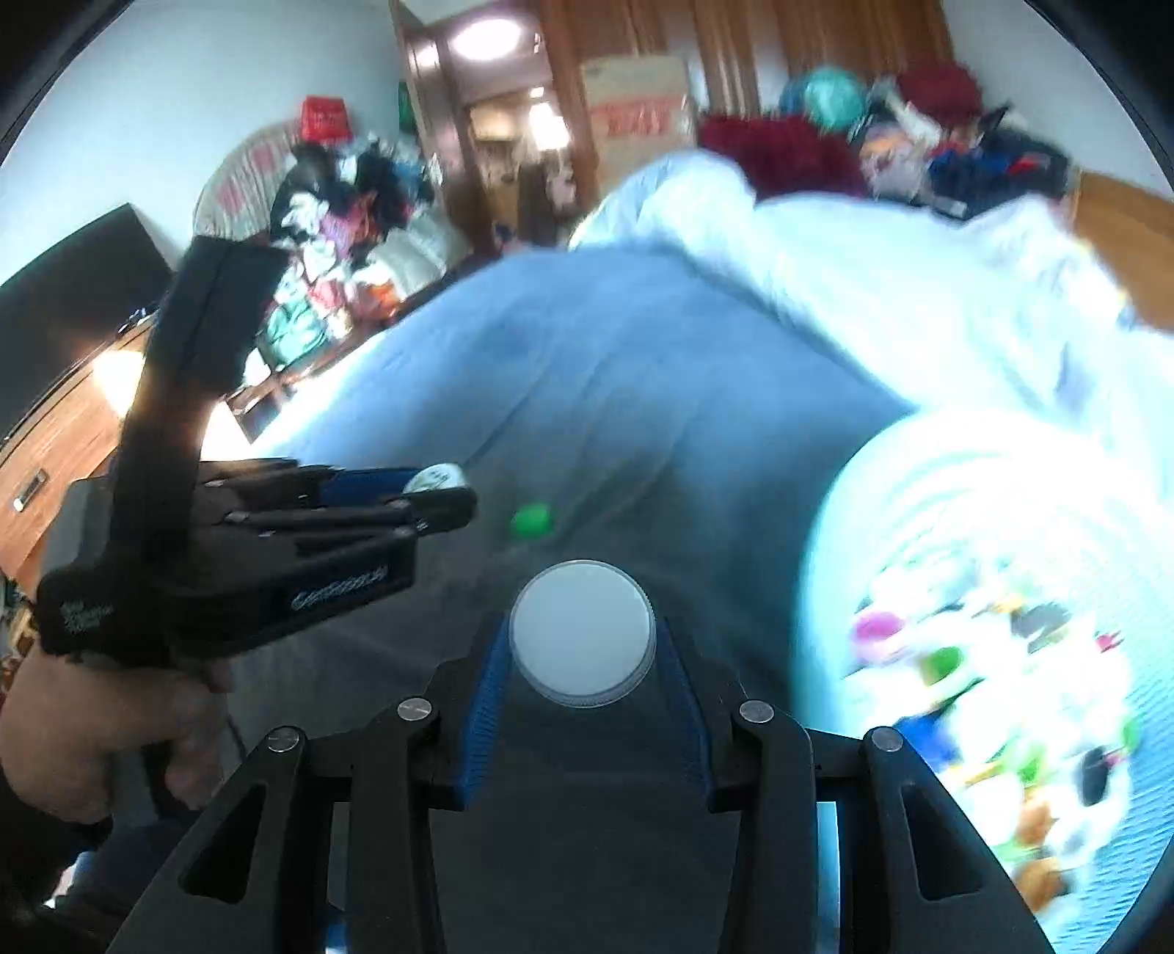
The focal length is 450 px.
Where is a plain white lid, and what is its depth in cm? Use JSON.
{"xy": [580, 621], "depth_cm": 11.5}
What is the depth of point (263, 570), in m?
0.096
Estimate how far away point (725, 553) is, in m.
0.291
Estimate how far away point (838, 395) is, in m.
0.422
